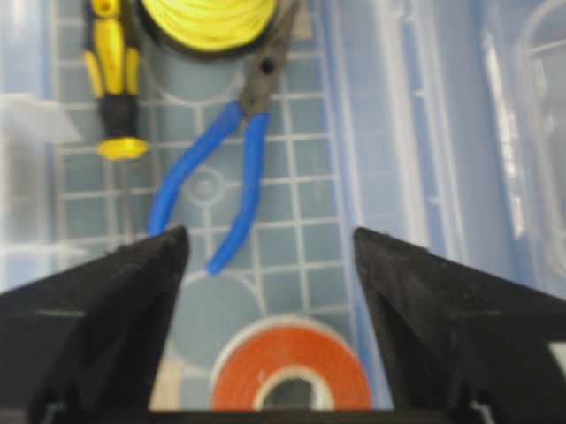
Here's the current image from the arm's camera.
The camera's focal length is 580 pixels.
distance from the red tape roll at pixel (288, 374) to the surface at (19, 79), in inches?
The distance is about 8.4 in.
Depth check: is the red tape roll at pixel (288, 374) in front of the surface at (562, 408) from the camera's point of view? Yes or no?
No.
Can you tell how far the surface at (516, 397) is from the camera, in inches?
I'd estimate 3.1 in.
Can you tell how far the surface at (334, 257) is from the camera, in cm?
Estimated at 32.3 cm.
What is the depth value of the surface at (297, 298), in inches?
Roughly 12.5 in from the viewpoint.
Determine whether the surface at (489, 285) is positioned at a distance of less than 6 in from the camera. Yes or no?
Yes.
